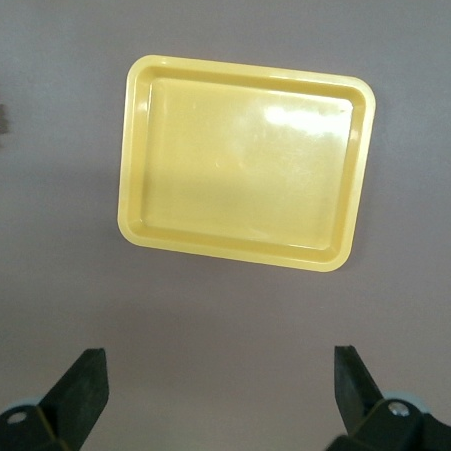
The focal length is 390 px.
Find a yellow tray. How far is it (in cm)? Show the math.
Location: (245, 156)
Edges: (123, 148), (362, 177)
Span in pixels = sqrt((362 - 123)^2 + (177 - 148)^2) = 241 px
Physical span: about 32.9 cm
Depth = focal length * physical span / span in pixels = 390 * 32.9 / 241 = 53.2 cm
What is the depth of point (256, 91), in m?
0.533
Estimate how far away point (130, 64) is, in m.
0.543
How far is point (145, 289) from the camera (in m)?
0.598
